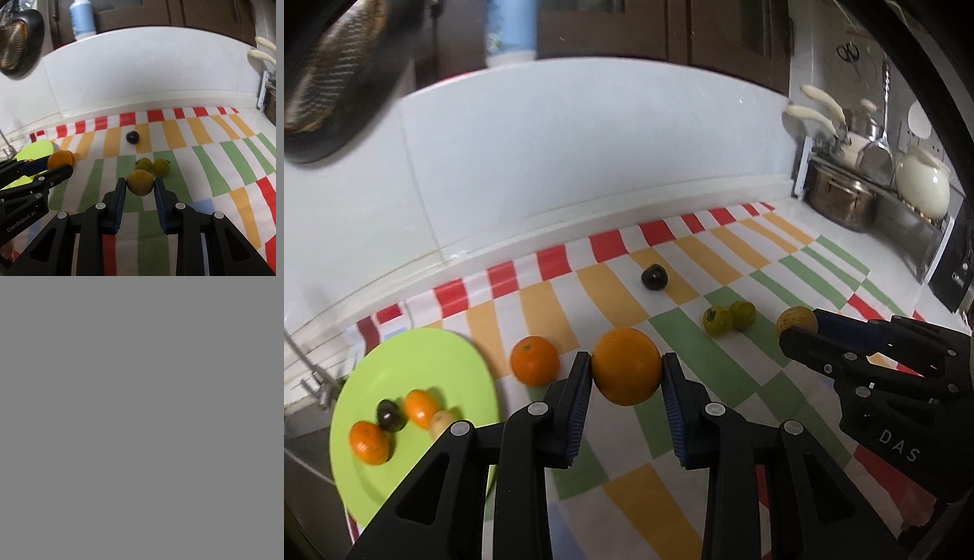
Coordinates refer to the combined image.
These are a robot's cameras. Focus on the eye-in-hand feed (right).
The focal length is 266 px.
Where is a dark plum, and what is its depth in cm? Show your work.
Location: (655, 277)
Opposite edges: (644, 286), (666, 271)
Apparent span = sqrt((666 - 644)^2 + (286 - 271)^2) = 27 px
Real span: about 2.8 cm
Depth = focal length * real span / apparent span = 266 * 2.8 / 27 = 27.6 cm
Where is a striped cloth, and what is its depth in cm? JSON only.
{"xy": [719, 249], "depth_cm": 34.3}
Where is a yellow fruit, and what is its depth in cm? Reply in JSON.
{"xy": [797, 321], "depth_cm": 13.8}
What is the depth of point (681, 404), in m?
0.080
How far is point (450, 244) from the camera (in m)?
0.259
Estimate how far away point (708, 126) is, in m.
0.336
